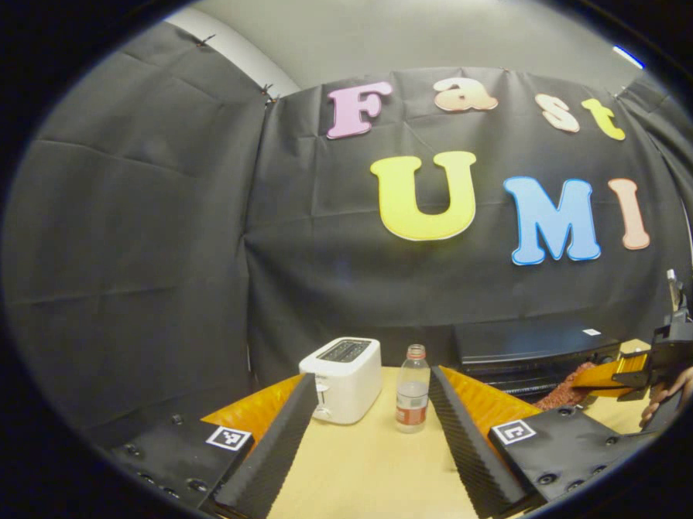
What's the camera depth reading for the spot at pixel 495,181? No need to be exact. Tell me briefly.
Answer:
Depth: 27 in.
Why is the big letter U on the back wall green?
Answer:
The big letter U is actually yellow, not green.
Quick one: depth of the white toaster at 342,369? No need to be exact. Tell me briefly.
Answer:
The white toaster at 342,369 sits about 17 in away.
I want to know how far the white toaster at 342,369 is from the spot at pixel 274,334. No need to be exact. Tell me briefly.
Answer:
About 21 in.
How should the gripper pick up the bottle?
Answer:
Close the jaws gently around the sides of its body and keep it upright, since it may be open and could squash easily.
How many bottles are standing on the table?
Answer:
There is one bottle standing on the table.
